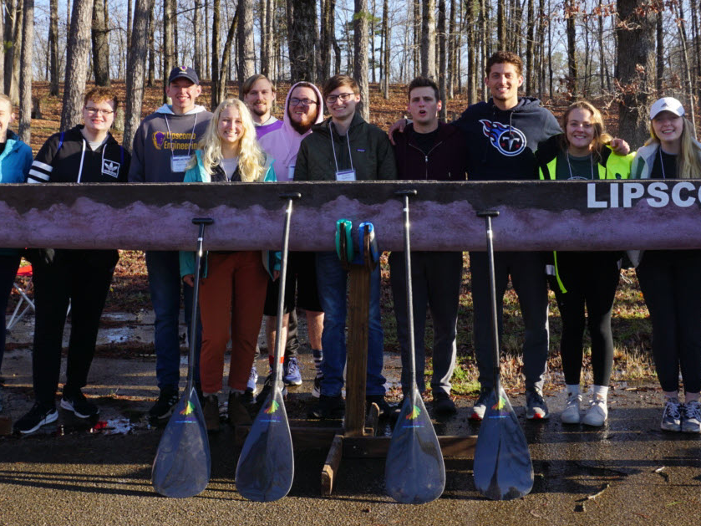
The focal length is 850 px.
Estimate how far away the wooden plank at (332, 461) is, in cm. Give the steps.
Edge pixels: (339, 434), (322, 495)
True size ≈ 28.8 cm
Size in pixels = √((339 − 322)² + (495 − 434)²) = 63 px
Distance from the camera = focal length × true size / size in pixels = 850 × 28.8 / 63 = 388.6 cm
